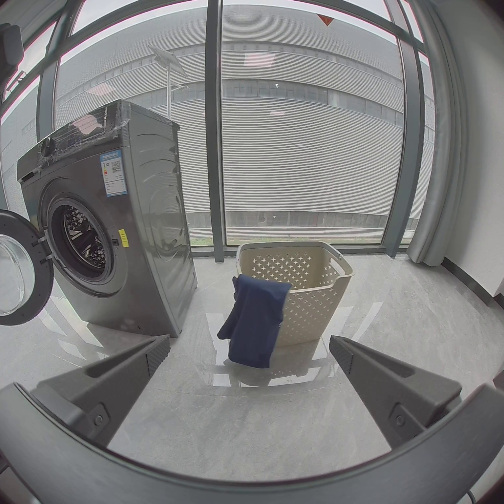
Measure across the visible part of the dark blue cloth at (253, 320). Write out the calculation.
True size ≈ 15.4 cm
Endpoints: (229, 314), (279, 327)
Size in pixels = sqrt((279 - 229)^2 + (327 - 314)^2) = 52 px
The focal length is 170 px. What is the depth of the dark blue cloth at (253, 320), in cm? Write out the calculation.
Distance = focal length * true size / size in pixels = 170 * 15.4 / 52 = 50.3 cm
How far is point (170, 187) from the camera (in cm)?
59.4
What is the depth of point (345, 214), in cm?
123.2
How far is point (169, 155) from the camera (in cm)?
56.1
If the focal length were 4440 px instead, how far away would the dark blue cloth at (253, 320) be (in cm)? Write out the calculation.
Distance = focal length * true size / size in pixels = 4440 * 15.4 / 52 = 1314.9 cm
